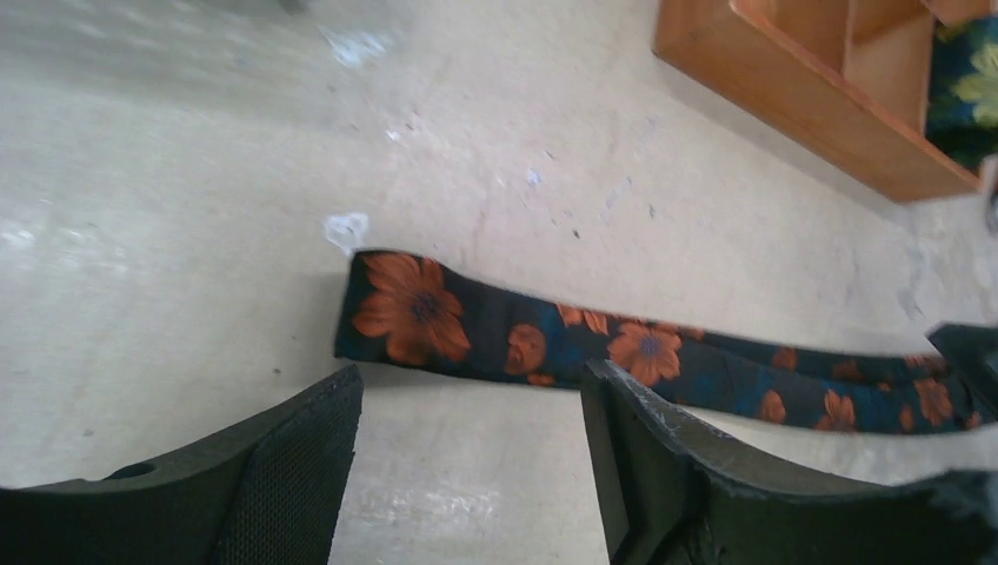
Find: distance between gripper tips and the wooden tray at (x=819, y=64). Close to 233 millimetres.
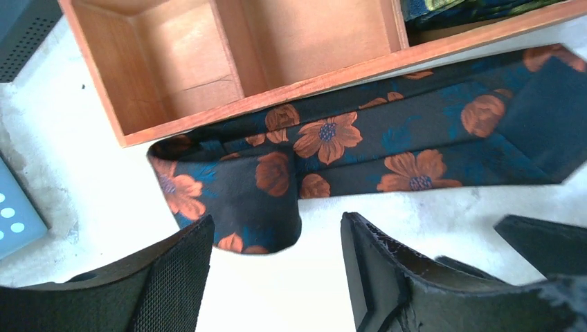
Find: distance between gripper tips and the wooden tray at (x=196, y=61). Close to 129 millimetres.
